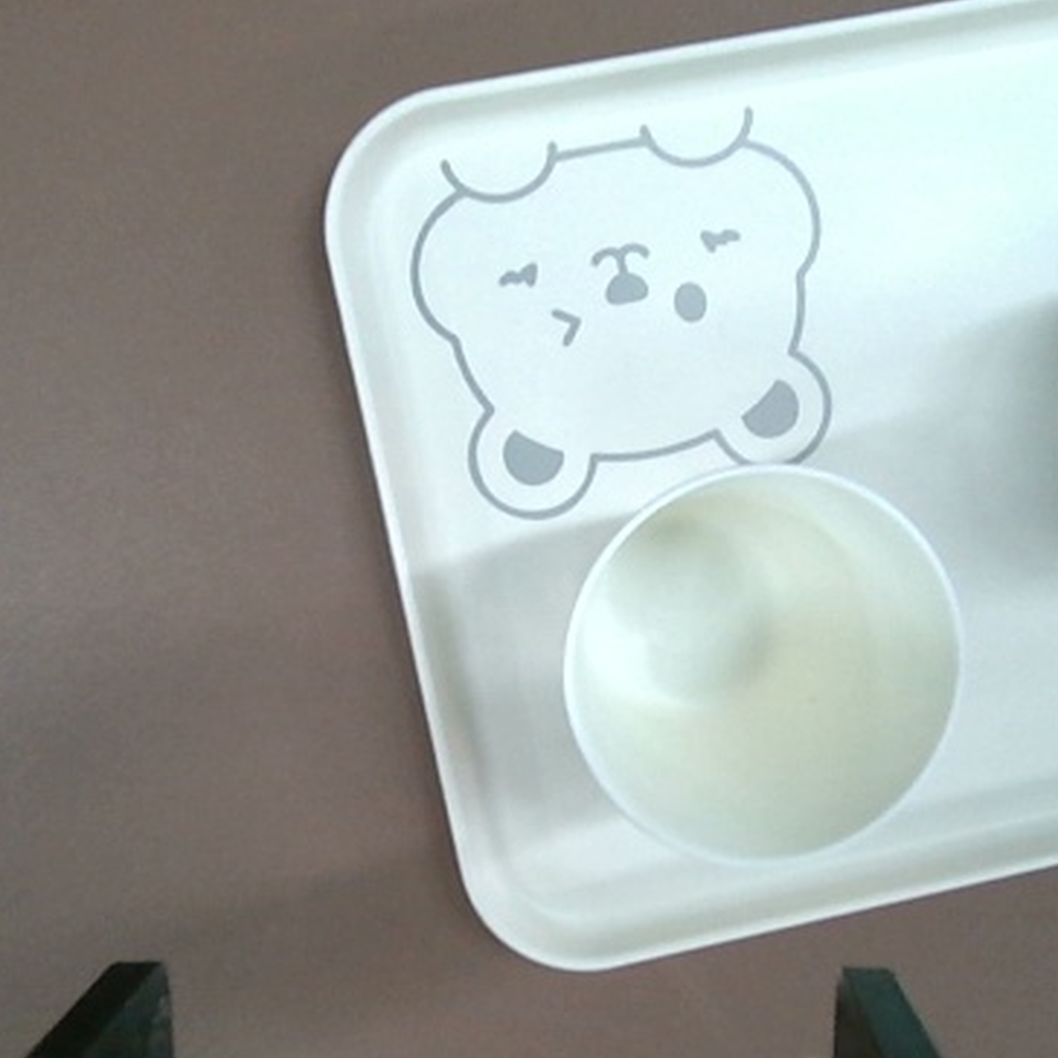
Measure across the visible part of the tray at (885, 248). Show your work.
Real size: about 22.2 cm
Edge pixels: (895, 14), (1047, 863)
Apparent size = sqrt((1047 - 895)^2 + (863 - 14)^2) = 862 px
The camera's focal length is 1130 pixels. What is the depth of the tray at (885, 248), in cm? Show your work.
Distance = focal length * real size / apparent size = 1130 * 22.2 / 862 = 29.1 cm
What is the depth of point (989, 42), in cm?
28.3
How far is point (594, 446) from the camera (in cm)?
28.6
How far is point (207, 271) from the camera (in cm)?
27.6
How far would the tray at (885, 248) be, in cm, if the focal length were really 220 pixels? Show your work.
Distance = focal length * real size / apparent size = 220 * 22.2 / 862 = 5.7 cm
